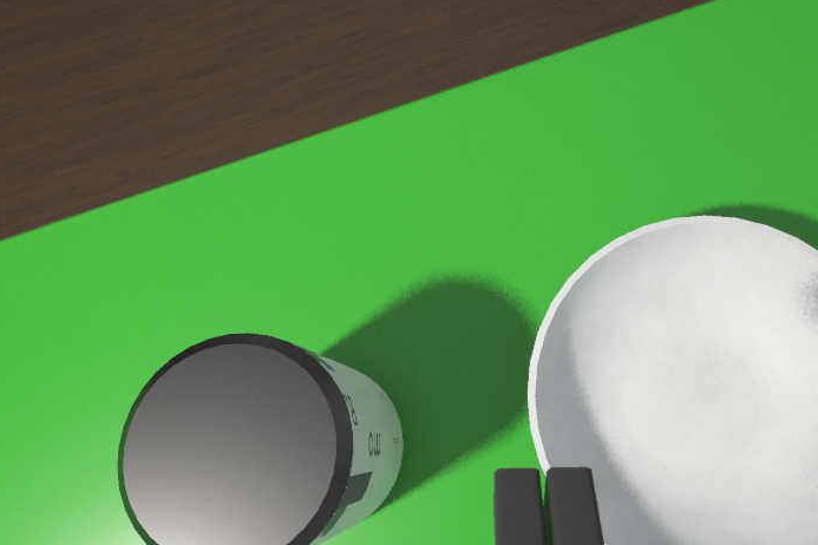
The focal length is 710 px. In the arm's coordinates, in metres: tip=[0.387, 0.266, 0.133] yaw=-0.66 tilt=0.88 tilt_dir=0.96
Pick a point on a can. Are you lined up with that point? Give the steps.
Can: at (255, 446)
Where the gripper would land if it went straight down: (526, 457)
Error right in the image ≈ -0.084 m
Error up in the image ≈ 0.007 m
Image right, in the arm's axes = (cos(yaw), sin(yaw)) = (cos(-0.66), sin(-0.66)) = (0.790, -0.613)
Image up, in the arm's axes = (-sin(yaw), cos(yaw)) = (0.613, 0.790)
Move = error right × image right + error up × image up = -0.084 × (0.790, -0.613) + 0.007 × (0.613, 0.790) = (-0.062, 0.057) m
Goal = tip + move = (0.387, 0.266) + (-0.062, 0.057) = (0.325, 0.323) m
Length of the move = √((-0.062)² + 0.057²) = 0.084 m
Lined up (within 0.02 m)? 0.084 ≥ 0.02, so no
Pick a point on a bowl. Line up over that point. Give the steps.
Bowl: at (722, 389)
Where the gripper would land if it went straight down: (526, 457)
Error right in the image ≈ 0.088 m
Error up in the image ≈ 0.028 m
Image right, in the arm's axes = (cos(yaw), sin(yaw)) = (cos(-0.66), sin(-0.66)) = (0.790, -0.613)
Image up, in the arm's axes = (-sin(yaw), cos(yaw)) = (0.613, 0.790)
Move = error right × image right + error up × image up = 0.088 × (0.790, -0.613) + 0.028 × (0.613, 0.790) = (0.087, -0.032) m
Goal = tip + move = (0.387, 0.266) + (0.087, -0.032) = (0.474, 0.234) m
Length of the move = √(0.087² + (-0.032)²) = 0.093 m
Lined up before moving (within 0.02 m)? 0.093 ≥ 0.02, so no
